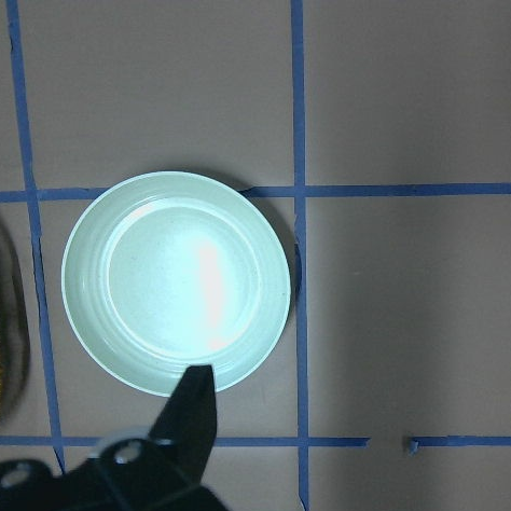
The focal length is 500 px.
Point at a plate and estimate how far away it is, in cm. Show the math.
Location: (175, 268)
Edge pixels: (61, 283), (289, 283)
Apparent size = 289 − 61 = 228 px
Actual size ≈ 19.5 cm
Distance = focal length × actual size / apparent size = 500 × 19.5 / 228 = 42.8 cm
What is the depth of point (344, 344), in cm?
46.2
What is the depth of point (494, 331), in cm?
45.7
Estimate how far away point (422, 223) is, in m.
0.441
